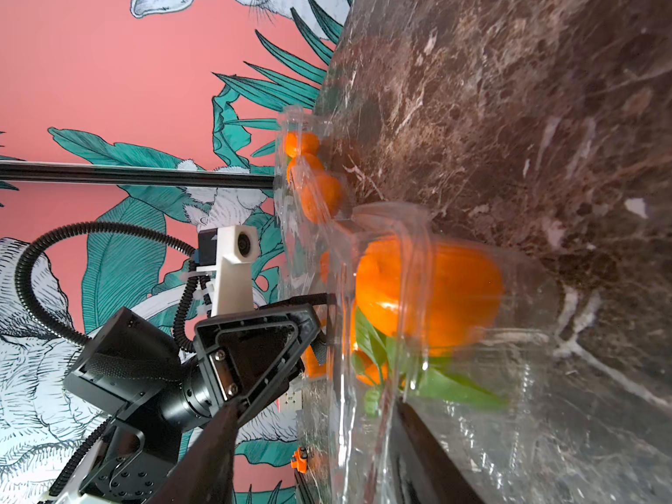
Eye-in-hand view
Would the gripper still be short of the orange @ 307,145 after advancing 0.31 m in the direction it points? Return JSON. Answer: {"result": true}
